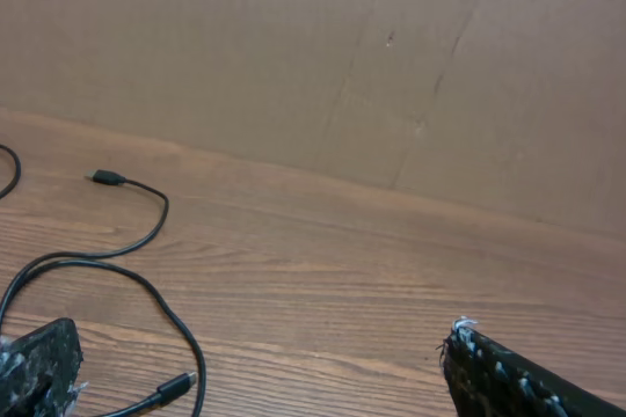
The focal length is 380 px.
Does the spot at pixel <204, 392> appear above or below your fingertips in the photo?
Below.
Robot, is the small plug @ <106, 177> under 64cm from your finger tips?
Yes.
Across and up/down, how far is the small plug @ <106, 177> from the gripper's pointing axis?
Left by 19.4cm, down by 9.2cm.
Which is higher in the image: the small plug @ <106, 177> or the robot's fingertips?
The small plug @ <106, 177>.
